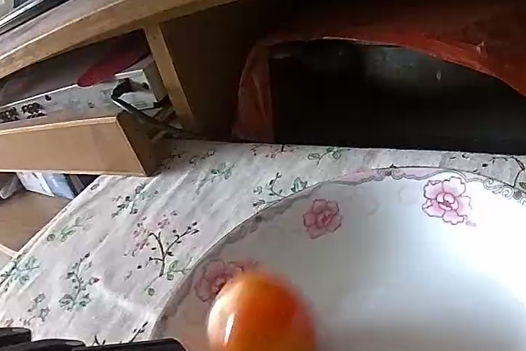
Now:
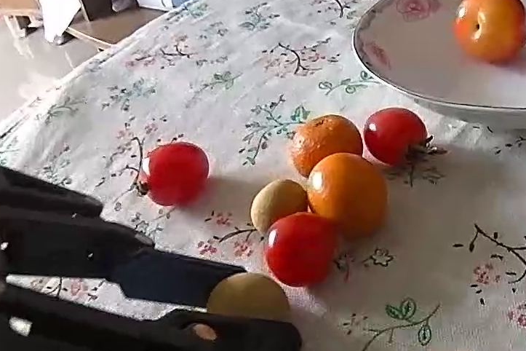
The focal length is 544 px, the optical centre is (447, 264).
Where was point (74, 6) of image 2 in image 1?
out of view
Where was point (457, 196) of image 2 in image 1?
out of view
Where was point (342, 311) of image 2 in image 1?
out of view
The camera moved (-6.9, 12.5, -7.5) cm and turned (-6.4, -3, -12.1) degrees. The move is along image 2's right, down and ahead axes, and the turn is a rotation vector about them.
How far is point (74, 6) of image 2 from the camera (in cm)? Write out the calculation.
Same point in image 1: out of view, so can't triangulate
Estimated depth: about 81.3 cm
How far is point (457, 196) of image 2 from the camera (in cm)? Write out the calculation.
Same point in image 1: out of view, so can't triangulate
Estimated depth: about 23.8 cm
